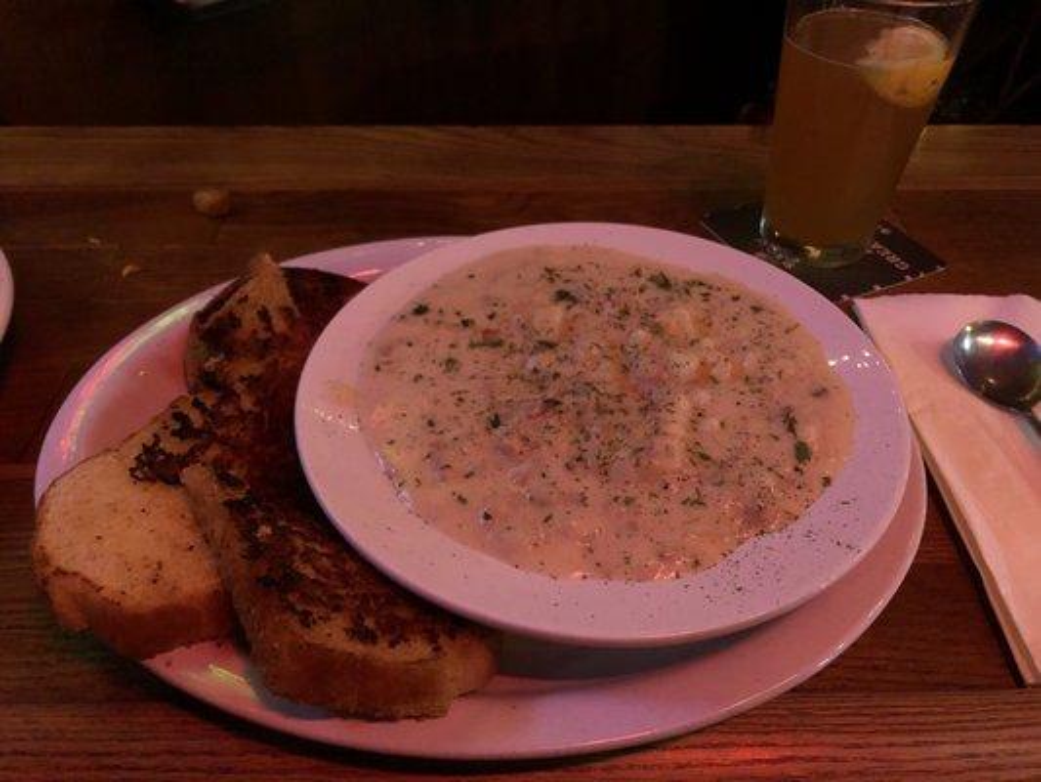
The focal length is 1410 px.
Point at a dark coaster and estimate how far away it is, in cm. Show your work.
Pixel: (831, 280)
Opposite edges: (702, 223), (942, 270)
Apparent size = sqrt((942 - 702)**2 + (270 - 223)**2) = 245 px
Actual size ~ 12.2 cm
Depth = focal length * actual size / apparent size = 1410 * 12.2 / 245 = 70.2 cm
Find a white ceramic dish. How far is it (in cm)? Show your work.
Pixel: (528, 677)
Opposite edges: (43, 458), (793, 685)
Apparent size = sqrt((793 - 43)**2 + (685 - 458)**2) = 784 px
Actual size ~ 26.4 cm
Depth = focal length * actual size / apparent size = 1410 * 26.4 / 784 = 47.5 cm
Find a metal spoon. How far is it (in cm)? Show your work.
Pixel: (1000, 364)
Opposite edges: (963, 327), (1040, 429)
Apparent size = sqrt((1040 - 963)**2 + (429 - 327)**2) = 128 px
Actual size ~ 5.4 cm
Depth = focal length * actual size / apparent size = 1410 * 5.4 / 128 = 59.5 cm
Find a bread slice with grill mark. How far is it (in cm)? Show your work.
Pixel: (307, 560)
Opposite edges: (202, 313), (393, 716)
Apparent size = sqrt((393 - 202)**2 + (716 - 313)**2) = 446 px
Actual size ~ 15.2 cm
Depth = focal length * actual size / apparent size = 1410 * 15.2 / 446 = 48.1 cm
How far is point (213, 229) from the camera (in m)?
0.707
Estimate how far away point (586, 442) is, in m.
0.515
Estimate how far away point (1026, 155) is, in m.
0.796
